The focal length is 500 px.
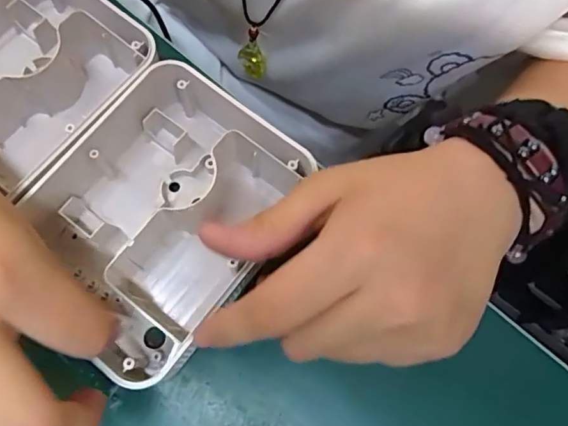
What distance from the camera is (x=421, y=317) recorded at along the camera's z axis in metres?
0.17

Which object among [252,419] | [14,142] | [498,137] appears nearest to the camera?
[498,137]

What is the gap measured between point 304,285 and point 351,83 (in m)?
0.16

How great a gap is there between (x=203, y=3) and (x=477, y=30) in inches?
5.86

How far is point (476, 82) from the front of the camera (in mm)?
303

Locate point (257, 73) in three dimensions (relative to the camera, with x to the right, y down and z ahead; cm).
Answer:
(-1.6, -8.6, 31.0)

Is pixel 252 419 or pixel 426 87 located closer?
pixel 252 419

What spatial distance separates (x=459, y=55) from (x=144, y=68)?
0.16 metres

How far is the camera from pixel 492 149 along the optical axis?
20.4 centimetres

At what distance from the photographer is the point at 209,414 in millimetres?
236

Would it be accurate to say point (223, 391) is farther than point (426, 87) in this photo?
No

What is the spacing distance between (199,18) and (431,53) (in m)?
0.15

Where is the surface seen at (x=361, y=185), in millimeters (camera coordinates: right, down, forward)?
(29, -10, 190)

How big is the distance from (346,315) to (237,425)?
10.5 centimetres

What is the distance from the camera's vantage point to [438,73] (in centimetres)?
28.1

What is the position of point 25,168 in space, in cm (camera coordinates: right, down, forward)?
(-13.8, -2.4, 26.3)

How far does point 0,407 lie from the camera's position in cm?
13.8

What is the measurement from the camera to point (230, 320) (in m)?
0.18

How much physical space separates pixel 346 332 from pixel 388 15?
0.463ft

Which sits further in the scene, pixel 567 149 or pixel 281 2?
pixel 281 2

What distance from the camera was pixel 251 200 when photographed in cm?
26.3

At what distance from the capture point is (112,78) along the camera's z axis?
275 mm

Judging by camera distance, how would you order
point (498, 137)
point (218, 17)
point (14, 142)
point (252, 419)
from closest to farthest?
point (498, 137) → point (252, 419) → point (14, 142) → point (218, 17)
